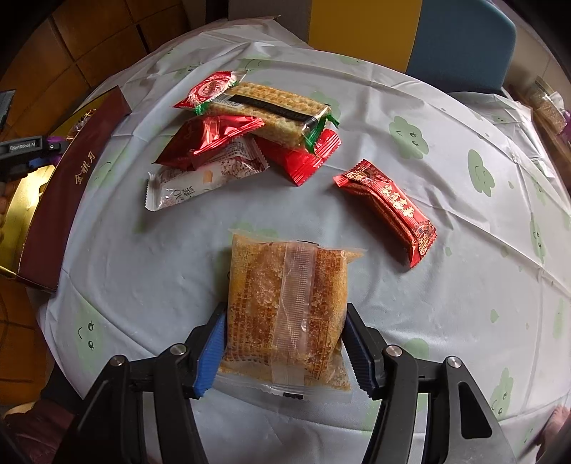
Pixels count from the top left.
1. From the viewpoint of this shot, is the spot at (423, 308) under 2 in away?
no
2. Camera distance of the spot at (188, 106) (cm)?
16.5 cm
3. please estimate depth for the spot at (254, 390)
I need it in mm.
103 mm
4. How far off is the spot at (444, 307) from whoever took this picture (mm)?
115 mm
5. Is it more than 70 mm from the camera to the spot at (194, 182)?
yes
